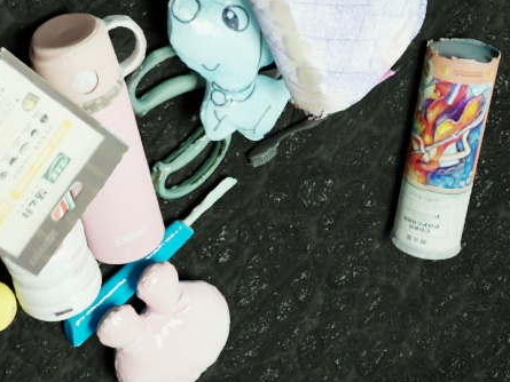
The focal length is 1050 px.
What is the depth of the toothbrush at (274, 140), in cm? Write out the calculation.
Edge pixels: (249, 164), (392, 68)
Real size across the line of sight: about 15.9 cm
Size in the image = sqrt((392 - 249)^2 + (164 - 68)^2) = 172 px
Depth = focal length * real size / size in the image = 1050 * 15.9 / 172 = 97.1 cm
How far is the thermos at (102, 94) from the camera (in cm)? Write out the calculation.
Edge pixels: (83, 13), (109, 264)
Real size across the line of sight: about 19.1 cm
Size in the image = sqrt((109 - 83)^2 + (264 - 13)^2) = 252 px
Depth = focal length * real size / size in the image = 1050 * 19.1 / 252 = 79.6 cm
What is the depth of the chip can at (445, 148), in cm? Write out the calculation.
Edge pixels: (466, 38), (423, 259)
Real size across the line of sight: about 22.4 cm
Size in the image = sqrt((466 - 423)^2 + (259 - 38)^2) = 225 px
Depth = focal length * real size / size in the image = 1050 * 22.4 / 225 = 104.5 cm
